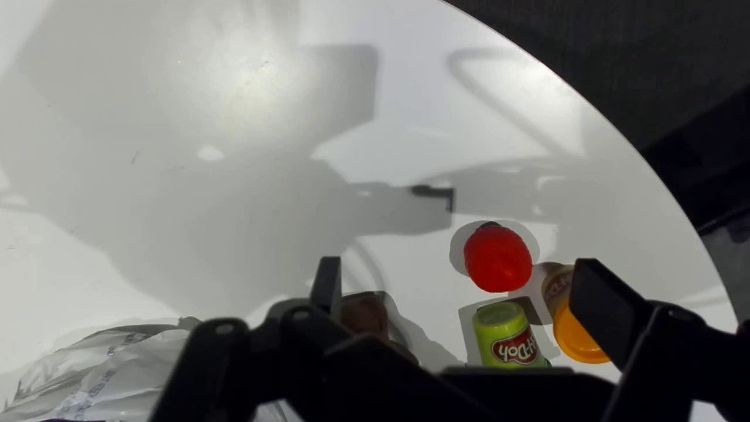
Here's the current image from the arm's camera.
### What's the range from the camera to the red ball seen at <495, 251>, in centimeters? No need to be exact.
27 cm

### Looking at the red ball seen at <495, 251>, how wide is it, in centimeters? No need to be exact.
4 cm

